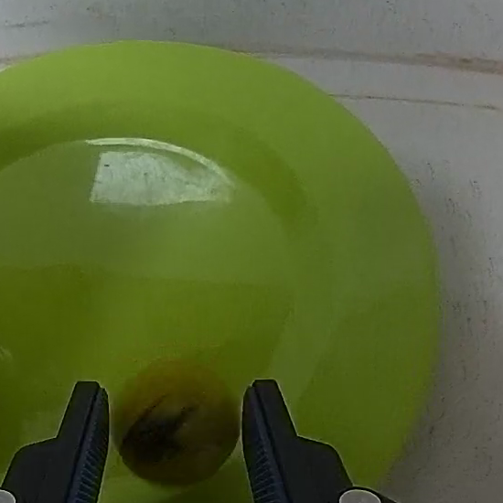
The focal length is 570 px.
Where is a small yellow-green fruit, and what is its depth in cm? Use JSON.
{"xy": [174, 422], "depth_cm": 10.5}
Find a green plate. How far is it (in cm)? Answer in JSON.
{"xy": [102, 212], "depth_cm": 20.3}
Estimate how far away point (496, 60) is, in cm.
23.3
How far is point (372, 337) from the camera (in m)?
0.152
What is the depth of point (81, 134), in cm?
22.5
